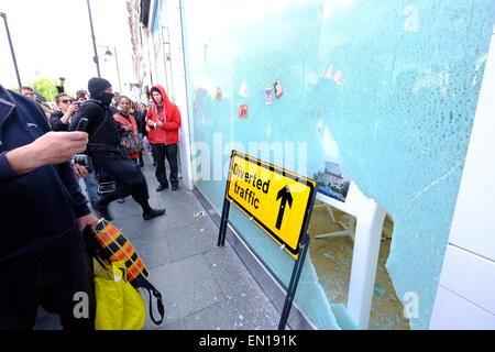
Query: What depth would a depth sensor at the camera report for the surface at 375,286? Give it in feet.
Result: 4.5 ft
Query: Along the viewing direction, how far away is the man in red hooded jacket? Give it in feet.
Result: 12.9 ft
Query: The yellow road sign closer than the hooded figure at 111,152? (Y/N)
Result: Y
Query: Need to know if the surface at 18,235 is further from the camera than the metal sign frame. (Y/N)
Result: N
Query: am i right that the yellow plastic bag is further from camera than the surface at 425,199
(Y/N)
Result: Y
Query: what is distance of the surface at 12,226 to the camera
Give it in feet.
Result: 3.8 ft
Query: How far do you reckon the man in red hooded jacket at 164,135 is from the metal sign frame at 300,243? Give it in feet.
Result: 9.8 ft
